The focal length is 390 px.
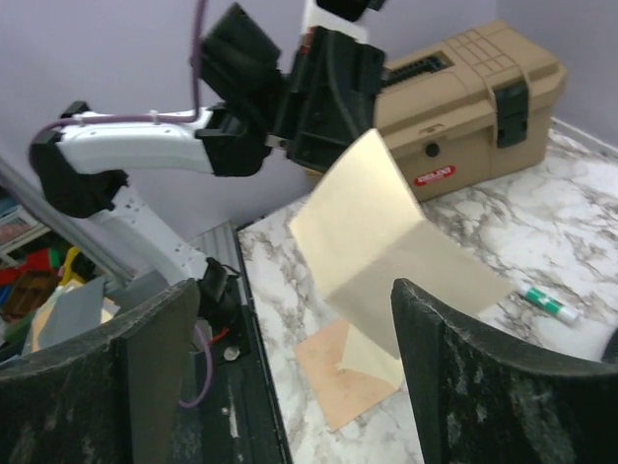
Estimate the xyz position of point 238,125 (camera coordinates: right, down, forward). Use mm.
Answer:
(-72, -108, 395)

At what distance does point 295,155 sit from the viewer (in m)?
0.301

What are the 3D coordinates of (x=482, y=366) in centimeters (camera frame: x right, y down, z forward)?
(3.2, 2.5, 6.9)

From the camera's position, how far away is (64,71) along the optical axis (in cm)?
69.0

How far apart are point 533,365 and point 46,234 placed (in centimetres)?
294.0

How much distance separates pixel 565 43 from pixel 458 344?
85.2cm

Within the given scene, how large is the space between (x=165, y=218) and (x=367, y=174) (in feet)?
2.612

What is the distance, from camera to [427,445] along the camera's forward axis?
104 millimetres

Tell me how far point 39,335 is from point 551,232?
3.678 ft

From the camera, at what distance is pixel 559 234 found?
62.8 centimetres

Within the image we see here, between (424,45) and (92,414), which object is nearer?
(92,414)

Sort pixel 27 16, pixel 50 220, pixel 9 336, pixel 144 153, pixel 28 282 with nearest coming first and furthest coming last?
pixel 144 153 < pixel 27 16 < pixel 50 220 < pixel 9 336 < pixel 28 282

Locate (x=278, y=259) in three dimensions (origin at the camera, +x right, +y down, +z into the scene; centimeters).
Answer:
(-6.6, 5.9, 83.1)

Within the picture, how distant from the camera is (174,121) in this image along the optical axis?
428mm

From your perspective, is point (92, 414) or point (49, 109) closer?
point (92, 414)

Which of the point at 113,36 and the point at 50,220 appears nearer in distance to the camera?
the point at 113,36

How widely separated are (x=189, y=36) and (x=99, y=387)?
76.5 centimetres

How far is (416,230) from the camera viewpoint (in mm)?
213

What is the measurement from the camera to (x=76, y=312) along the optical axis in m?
0.932

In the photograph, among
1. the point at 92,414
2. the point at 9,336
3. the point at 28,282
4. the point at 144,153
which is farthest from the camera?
the point at 28,282

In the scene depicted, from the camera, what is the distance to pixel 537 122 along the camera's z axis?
0.654m

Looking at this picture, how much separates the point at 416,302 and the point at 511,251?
0.608 meters

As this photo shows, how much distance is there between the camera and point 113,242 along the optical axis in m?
0.914
